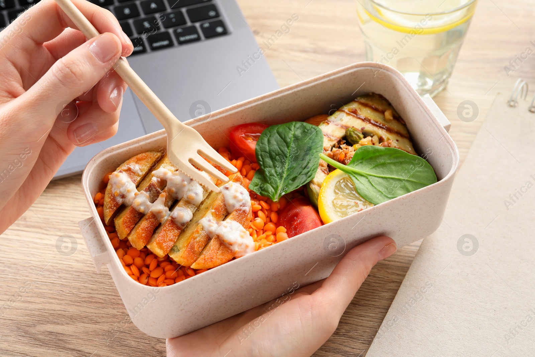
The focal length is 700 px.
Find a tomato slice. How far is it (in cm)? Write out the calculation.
Pixel: (299, 216)
Endpoints: (279, 221), (318, 213)
Span in pixels = √((318 - 279)² + (221 - 213)²) = 40 px
Real span ≈ 2.2 cm
Depth = focal length · real span / span in pixels = 700 · 2.2 / 40 = 38.5 cm
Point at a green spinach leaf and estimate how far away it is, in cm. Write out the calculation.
Pixel: (385, 173)
Endpoints: (322, 159), (435, 177)
Span in pixels = √((435 - 322)² + (177 - 159)²) = 114 px
Real span ≈ 6.2 cm
Depth = focal length · real span / span in pixels = 700 · 6.2 / 114 = 38.1 cm
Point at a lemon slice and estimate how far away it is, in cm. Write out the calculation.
Pixel: (339, 197)
Endpoints: (338, 219), (339, 170)
Span in pixels = √((339 - 338)² + (219 - 170)²) = 49 px
Real span ≈ 2.6 cm
Depth = focal length · real span / span in pixels = 700 · 2.6 / 49 = 37.1 cm
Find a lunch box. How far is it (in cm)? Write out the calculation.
Pixel: (304, 247)
Endpoints: (119, 289), (445, 118)
Span in pixels = √((445 - 119)² + (289 - 118)²) = 368 px
Real span ≈ 19.4 cm
Depth = focal length · real span / span in pixels = 700 · 19.4 / 368 = 36.9 cm
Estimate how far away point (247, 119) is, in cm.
39.9
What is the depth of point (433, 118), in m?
0.376
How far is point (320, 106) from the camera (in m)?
0.417
